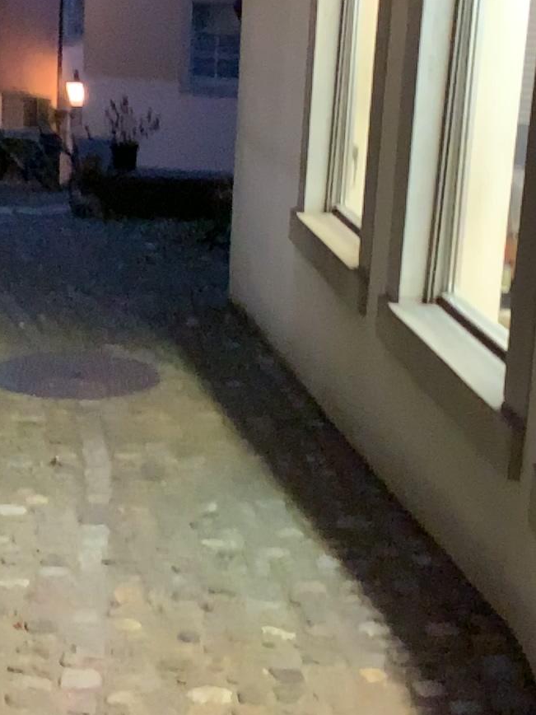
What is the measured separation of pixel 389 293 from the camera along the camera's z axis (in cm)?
418

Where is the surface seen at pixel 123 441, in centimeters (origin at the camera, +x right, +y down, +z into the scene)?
(-48, 28, 436)

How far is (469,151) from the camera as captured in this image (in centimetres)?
373

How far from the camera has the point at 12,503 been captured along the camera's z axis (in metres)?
3.76

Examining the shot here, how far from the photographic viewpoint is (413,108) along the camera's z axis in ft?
13.2

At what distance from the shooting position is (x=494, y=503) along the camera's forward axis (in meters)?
3.17

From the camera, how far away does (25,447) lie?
4.23m

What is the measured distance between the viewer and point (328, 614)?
10.2 ft

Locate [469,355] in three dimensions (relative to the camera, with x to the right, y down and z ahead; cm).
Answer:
(53, -1, 344)

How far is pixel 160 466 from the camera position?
4.14 metres

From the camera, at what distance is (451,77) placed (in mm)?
3861

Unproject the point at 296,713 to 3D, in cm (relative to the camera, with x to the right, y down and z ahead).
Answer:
(6, 70, 266)
